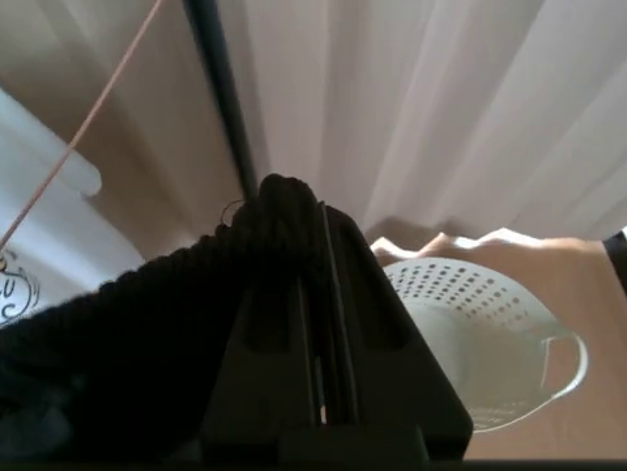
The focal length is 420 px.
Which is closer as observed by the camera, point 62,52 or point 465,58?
point 62,52

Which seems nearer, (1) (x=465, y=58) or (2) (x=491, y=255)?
(1) (x=465, y=58)

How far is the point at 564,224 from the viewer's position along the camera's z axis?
4.343 ft

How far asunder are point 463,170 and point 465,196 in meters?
0.14

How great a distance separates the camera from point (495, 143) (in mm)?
883

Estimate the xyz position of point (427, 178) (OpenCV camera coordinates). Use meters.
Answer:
(0.259, -0.130, 0.998)

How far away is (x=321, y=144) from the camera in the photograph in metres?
0.89

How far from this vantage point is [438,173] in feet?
3.18

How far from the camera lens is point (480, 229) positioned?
1.32 metres

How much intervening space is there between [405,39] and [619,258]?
3.884ft

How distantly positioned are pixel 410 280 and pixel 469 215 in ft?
0.80

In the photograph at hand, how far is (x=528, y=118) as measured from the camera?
0.83 metres

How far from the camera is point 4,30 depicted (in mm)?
512

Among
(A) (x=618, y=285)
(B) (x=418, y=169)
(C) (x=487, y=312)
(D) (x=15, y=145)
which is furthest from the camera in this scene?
(A) (x=618, y=285)

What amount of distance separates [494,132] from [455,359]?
0.69 metres

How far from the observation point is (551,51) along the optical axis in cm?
67.5

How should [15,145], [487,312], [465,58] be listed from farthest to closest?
1. [487,312]
2. [465,58]
3. [15,145]

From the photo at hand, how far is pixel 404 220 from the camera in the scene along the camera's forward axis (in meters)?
1.21

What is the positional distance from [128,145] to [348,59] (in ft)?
1.37

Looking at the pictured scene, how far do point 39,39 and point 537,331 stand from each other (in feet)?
3.67

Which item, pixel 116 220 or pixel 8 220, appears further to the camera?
pixel 116 220

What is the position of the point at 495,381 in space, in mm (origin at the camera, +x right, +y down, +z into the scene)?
(461, 370, 1120)

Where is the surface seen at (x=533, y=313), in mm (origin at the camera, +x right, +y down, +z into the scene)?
(508, 180, 1029)
